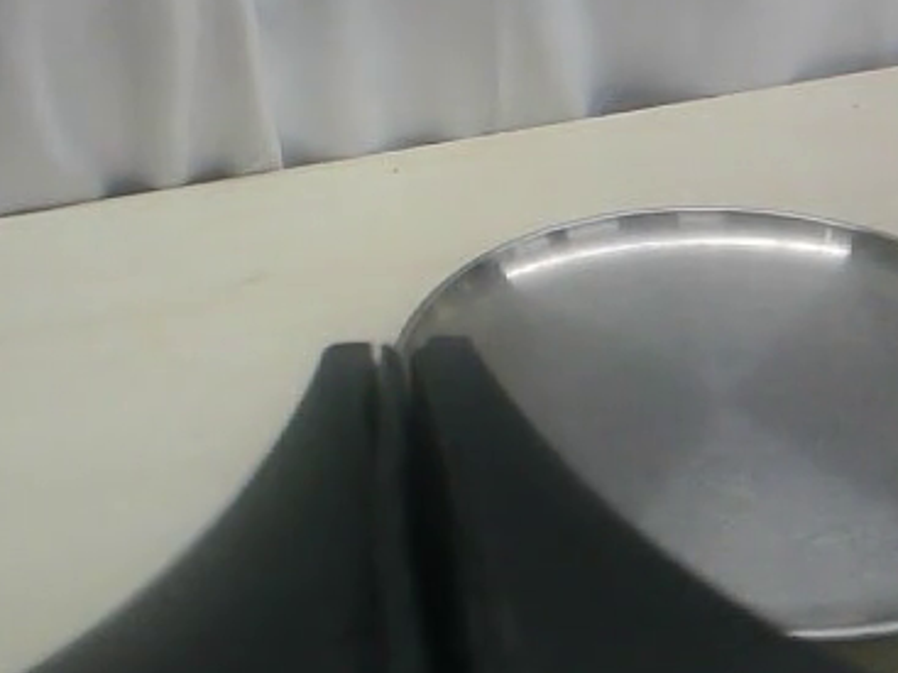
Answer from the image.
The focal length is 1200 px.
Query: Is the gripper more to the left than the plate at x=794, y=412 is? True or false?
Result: True
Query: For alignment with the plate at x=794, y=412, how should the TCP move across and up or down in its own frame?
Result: Shift 5.6 inches to the right and 6.6 inches down.
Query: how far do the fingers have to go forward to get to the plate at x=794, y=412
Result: 11.0 inches in the pointing direction.
